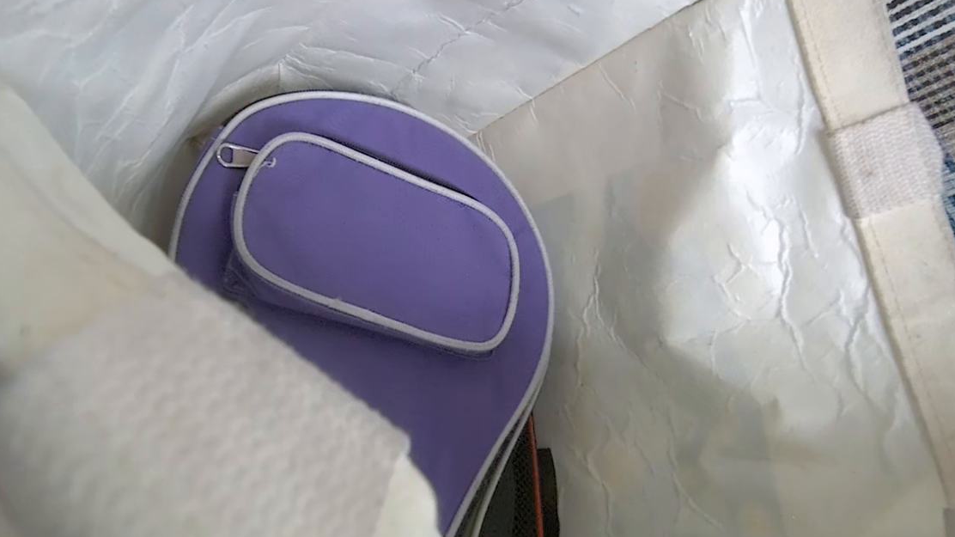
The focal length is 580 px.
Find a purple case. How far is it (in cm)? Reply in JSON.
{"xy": [371, 258], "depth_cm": 29.1}
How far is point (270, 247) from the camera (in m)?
0.266
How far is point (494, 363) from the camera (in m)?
0.326
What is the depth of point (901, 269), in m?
0.235
